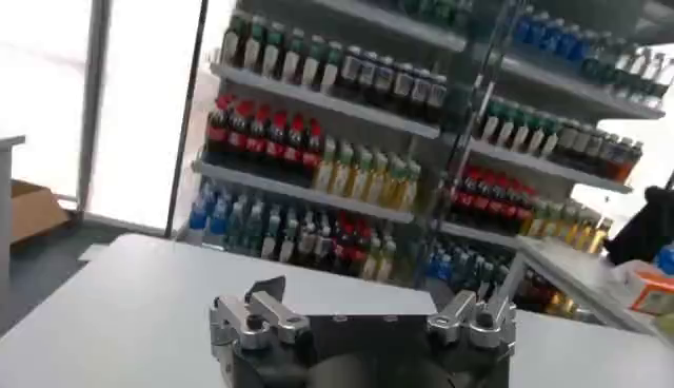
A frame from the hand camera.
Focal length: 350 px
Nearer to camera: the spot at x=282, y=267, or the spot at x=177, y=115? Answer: spot at x=282, y=267
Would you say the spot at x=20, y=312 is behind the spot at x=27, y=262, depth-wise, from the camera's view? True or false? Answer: false
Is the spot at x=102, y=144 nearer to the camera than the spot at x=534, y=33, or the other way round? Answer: spot at x=534, y=33
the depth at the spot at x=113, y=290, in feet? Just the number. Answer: 1.5
